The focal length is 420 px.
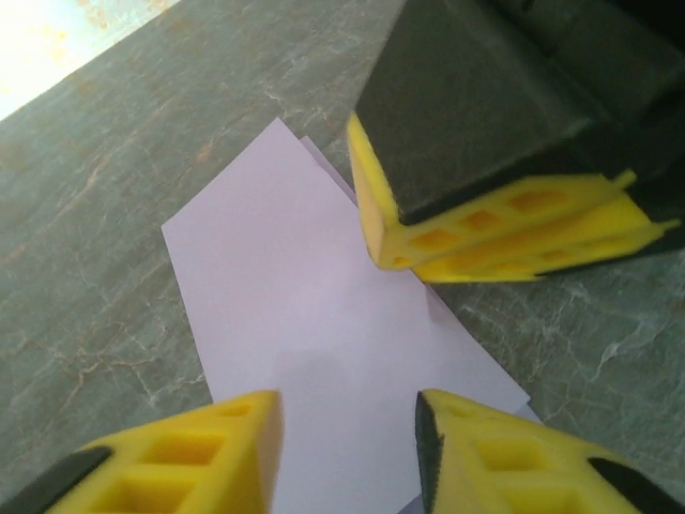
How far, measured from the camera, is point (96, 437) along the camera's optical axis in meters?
0.184

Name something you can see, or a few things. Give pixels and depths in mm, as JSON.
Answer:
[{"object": "paper", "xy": [290, 290], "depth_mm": 187}]

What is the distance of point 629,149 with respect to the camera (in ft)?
0.202

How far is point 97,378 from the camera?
0.204 metres

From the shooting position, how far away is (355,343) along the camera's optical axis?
16.1 centimetres

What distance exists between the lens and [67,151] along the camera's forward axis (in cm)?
38.0

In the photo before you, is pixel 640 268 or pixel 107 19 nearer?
pixel 640 268

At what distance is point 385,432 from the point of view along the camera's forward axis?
13.9 centimetres

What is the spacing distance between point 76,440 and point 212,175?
160 mm

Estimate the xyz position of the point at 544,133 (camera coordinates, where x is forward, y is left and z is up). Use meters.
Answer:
(0.060, -0.030, 0.018)

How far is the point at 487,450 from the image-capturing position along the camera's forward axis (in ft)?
0.232

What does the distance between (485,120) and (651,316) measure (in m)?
0.100

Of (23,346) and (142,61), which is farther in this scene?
(142,61)

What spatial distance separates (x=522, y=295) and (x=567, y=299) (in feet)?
0.046

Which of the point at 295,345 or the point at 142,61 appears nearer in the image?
the point at 295,345

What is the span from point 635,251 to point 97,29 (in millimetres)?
601

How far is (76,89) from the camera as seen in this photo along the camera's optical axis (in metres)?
0.472

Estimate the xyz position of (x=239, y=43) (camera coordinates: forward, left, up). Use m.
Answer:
(0.364, 0.085, 0.187)
